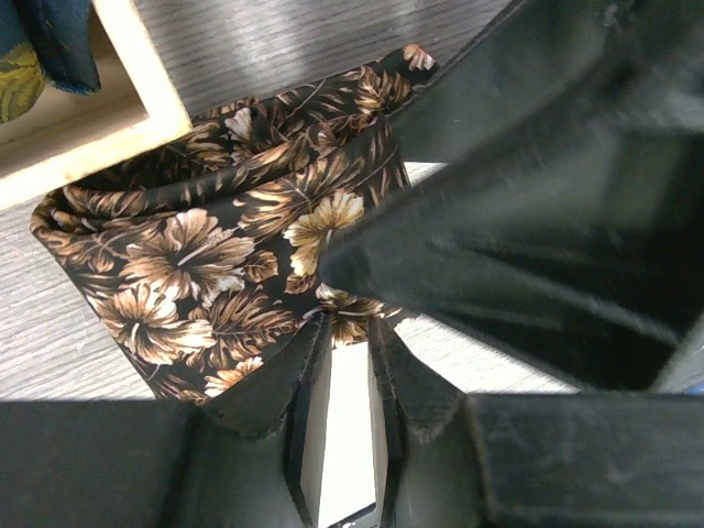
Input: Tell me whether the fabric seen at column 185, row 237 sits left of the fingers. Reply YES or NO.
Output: YES
